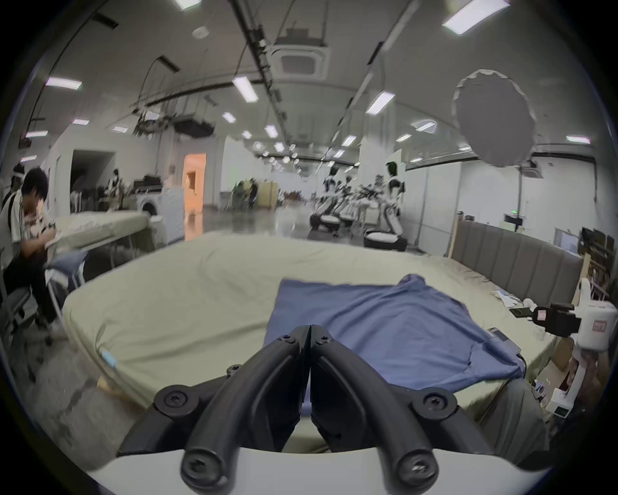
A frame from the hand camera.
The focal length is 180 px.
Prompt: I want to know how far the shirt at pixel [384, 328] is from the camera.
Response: 0.41 meters.

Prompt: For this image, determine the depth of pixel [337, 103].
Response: 6.11 meters.

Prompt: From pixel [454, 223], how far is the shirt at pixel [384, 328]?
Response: 2.96 meters.

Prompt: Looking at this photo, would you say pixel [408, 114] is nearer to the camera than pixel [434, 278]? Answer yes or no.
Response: No.

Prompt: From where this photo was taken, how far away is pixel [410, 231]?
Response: 3.80 meters.

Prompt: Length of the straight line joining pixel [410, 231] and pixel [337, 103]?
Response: 6.26 meters.

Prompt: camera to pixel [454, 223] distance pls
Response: 2.34 meters.

